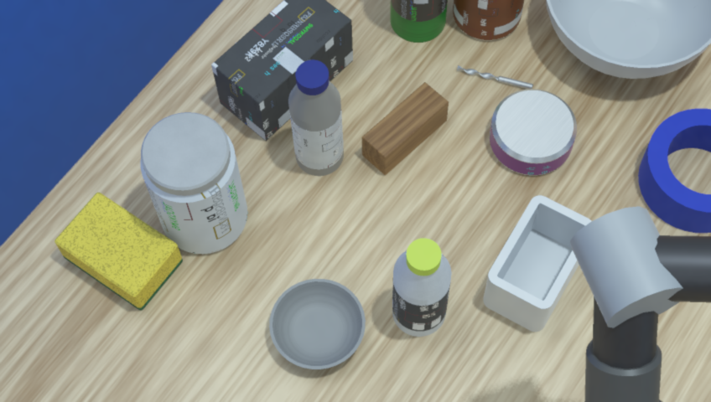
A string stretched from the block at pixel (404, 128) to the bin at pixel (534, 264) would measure 0.18 m.
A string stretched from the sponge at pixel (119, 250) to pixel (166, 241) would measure 0.04 m.
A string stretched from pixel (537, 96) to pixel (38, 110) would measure 0.61 m.
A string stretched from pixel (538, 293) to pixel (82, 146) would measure 0.70 m.
